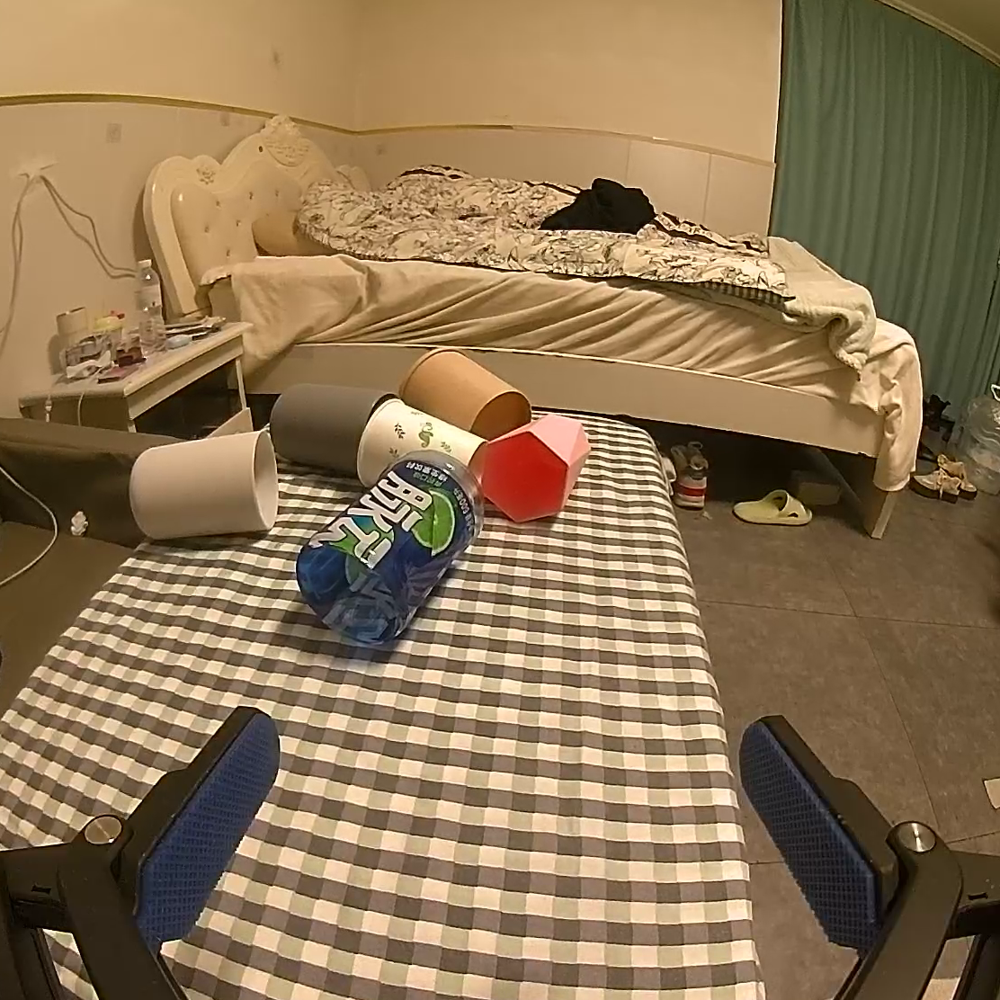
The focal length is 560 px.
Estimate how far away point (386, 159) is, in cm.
222.2
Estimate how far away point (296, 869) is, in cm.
18.3
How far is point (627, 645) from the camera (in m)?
0.30
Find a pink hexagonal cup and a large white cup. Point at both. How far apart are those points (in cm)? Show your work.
Pink hexagonal cup: pixel (530, 467), depth ≈ 37.5 cm
Large white cup: pixel (215, 483), depth ≈ 32.6 cm
Offset across the image ≈ 20.8 cm
Depth offset = 37.5 - 32.6 = 4.9 cm
Distance = √(offset across the image² + depth offset²) = √(20.8² + 4.9²) = 21.4 cm
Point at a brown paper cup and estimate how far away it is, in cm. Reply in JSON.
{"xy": [445, 381], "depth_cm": 43.3}
